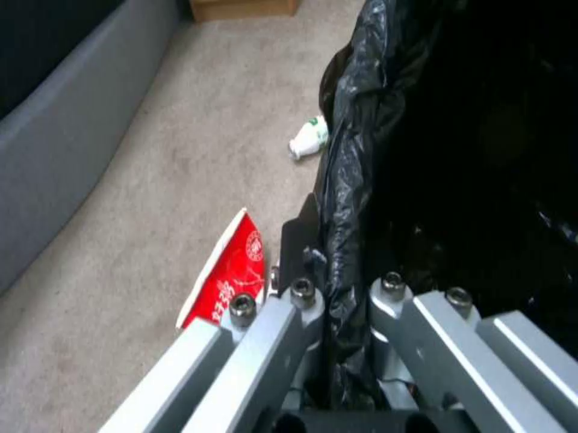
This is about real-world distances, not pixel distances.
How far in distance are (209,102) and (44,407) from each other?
0.59m

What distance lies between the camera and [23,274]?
58.1cm

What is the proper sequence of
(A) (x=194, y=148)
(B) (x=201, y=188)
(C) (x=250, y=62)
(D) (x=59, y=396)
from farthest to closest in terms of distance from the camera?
(C) (x=250, y=62)
(A) (x=194, y=148)
(B) (x=201, y=188)
(D) (x=59, y=396)

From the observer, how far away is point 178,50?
100.8 cm

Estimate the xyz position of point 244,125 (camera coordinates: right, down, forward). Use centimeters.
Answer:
(-10.8, -16.8, 70.7)

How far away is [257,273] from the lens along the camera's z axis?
452mm

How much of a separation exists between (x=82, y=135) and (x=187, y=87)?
0.31 m

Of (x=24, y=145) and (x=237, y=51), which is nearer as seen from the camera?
(x=24, y=145)

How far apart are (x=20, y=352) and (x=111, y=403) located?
0.21 meters

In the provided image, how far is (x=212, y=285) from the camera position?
41.0 cm

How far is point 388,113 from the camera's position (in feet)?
0.44

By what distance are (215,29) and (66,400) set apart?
3.090ft

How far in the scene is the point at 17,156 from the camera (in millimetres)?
532

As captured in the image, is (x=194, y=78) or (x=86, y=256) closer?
(x=86, y=256)

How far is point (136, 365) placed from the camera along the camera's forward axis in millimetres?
436

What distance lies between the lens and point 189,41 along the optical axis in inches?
40.47

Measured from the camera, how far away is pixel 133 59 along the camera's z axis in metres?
0.81

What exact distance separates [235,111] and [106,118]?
314 mm

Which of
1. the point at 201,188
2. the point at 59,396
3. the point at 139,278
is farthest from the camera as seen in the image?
the point at 201,188

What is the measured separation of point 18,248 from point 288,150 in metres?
0.55

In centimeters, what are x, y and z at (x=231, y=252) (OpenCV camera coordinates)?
(-8.4, 3.7, 42.8)

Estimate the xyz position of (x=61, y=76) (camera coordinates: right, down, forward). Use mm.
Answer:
(-473, -222, 603)

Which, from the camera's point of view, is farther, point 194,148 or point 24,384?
point 194,148
